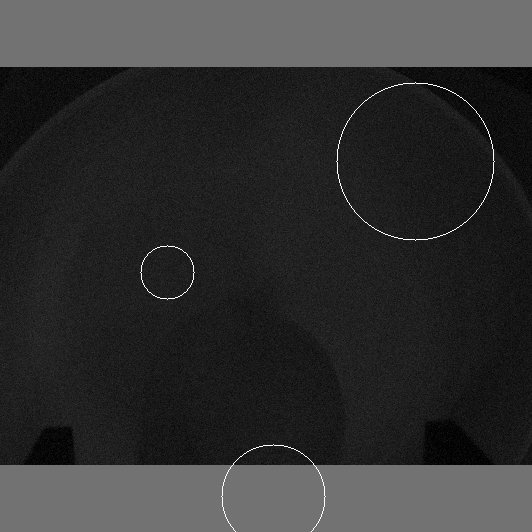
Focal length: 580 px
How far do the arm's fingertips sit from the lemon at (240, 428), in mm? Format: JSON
{"result_mm": 13}
